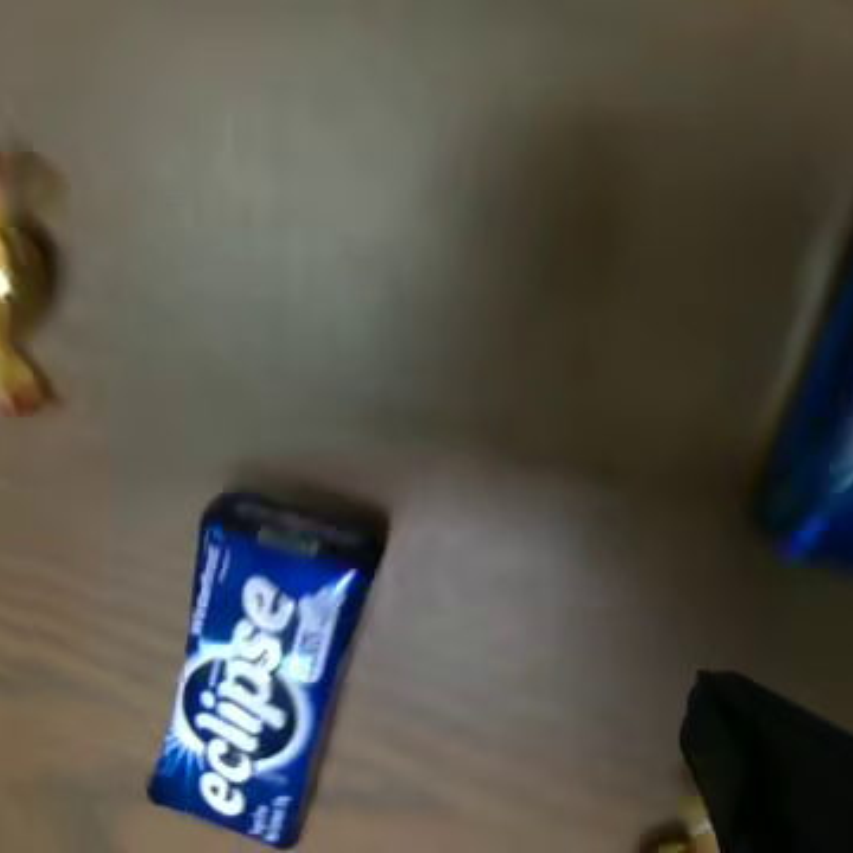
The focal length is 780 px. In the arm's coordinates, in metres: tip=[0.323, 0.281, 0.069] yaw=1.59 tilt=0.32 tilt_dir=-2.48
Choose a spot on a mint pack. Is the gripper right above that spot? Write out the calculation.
Mint pack: at (268, 671)
Going straight down, the gripper lands at: (407, 489)
Gap right in the picture: about -0.026 m
Gap up in the picture: about -0.038 m
Picture right, in the arm's axes = (cos(yaw), sin(yaw)) = (cos(1.59), sin(1.59)) = (-0.019, 1.000)
Picture up, in the arm's axes = (-sin(yaw), cos(yaw)) = (-1.000, -0.019)
Move = gap right * picture right + gap up * picture up = -0.026 * (-0.019, 1.000) + (-0.038) * (-1.000, -0.019) = (0.038, -0.025) m
Goal = tip + move = (0.323, 0.281) + (0.038, -0.025) = (0.361, 0.256) m
Distance to move = sqrt(0.038^2 + (-0.025)^2) = 0.045 m
Lined up (within 0.02 m)? 0.045 >= 0.02, so no
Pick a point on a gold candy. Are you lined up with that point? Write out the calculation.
Gold candy: at (1, 285)
Going straight down, the gripper lands at: (407, 489)
Gap right in the picture: about -0.089 m
Gap up in the picture: about 0.043 m
Picture right, in the arm's axes = (cos(yaw), sin(yaw)) = (cos(1.59), sin(1.59)) = (-0.019, 1.000)
Picture up, in the arm's axes = (-sin(yaw), cos(yaw)) = (-1.000, -0.019)
Move = gap right * picture right + gap up * picture up = -0.089 * (-0.019, 1.000) + 0.043 * (-1.000, -0.019) = (-0.041, -0.090) m
Goal = tip + move = (0.323, 0.281) + (-0.041, -0.090) = (0.282, 0.191) m
Distance to move = sqrt((-0.041)^2 + (-0.090)^2) = 0.099 m
Lined up (within 0.02 m)? 0.099 >= 0.02, so no
